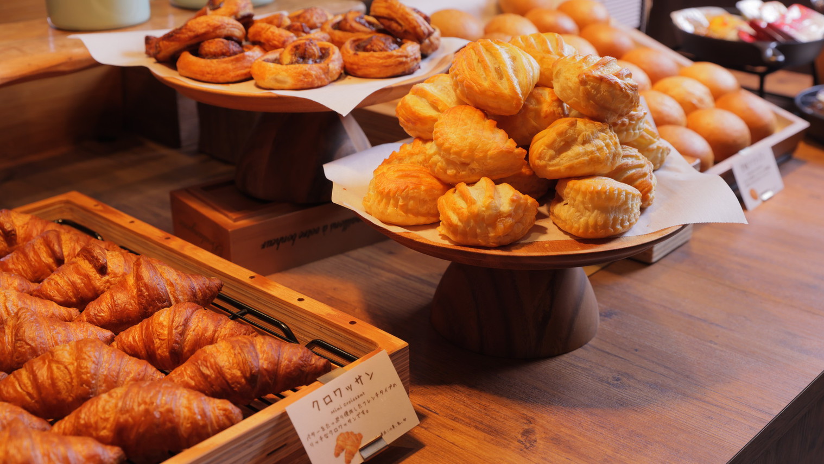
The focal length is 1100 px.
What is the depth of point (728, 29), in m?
1.556
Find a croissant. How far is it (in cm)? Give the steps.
Location: (249, 368)
Edges: (167, 375), (329, 362)
Apparent size = √((329 − 167)² + (375 − 362)²) = 163 px
Actual size ≈ 11.5 cm
Distance from the camera = focal length × actual size ÷ apparent size = 1100 × 11.5 ÷ 163 = 77.6 cm
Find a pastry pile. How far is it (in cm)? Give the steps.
Location: (521, 144)
Edges: (375, 169), (653, 127)
Apparent size = √((653 − 375)² + (169 − 127)²) = 281 px
Actual size ≈ 22.1 cm
Distance from the camera = focal length × actual size ÷ apparent size = 1100 × 22.1 ÷ 281 = 86.5 cm
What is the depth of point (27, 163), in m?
1.420
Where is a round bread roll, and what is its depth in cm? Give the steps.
Location: (720, 131)
Edges: (690, 113), (746, 146)
Apparent size = √((746 − 690)² + (146 − 113)²) = 65 px
Actual size ≈ 7.7 cm
Distance from the camera = focal length × actual size ÷ apparent size = 1100 × 7.7 ÷ 65 = 130.3 cm
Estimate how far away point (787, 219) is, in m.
1.271
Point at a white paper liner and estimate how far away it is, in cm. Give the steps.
Location: (663, 213)
Edges: (333, 190), (738, 204)
Apparent size = √((738 − 333)² + (204 − 190)²) = 405 px
Actual size ≈ 34.3 cm
Distance from the camera = focal length × actual size ÷ apparent size = 1100 × 34.3 ÷ 405 = 93.2 cm
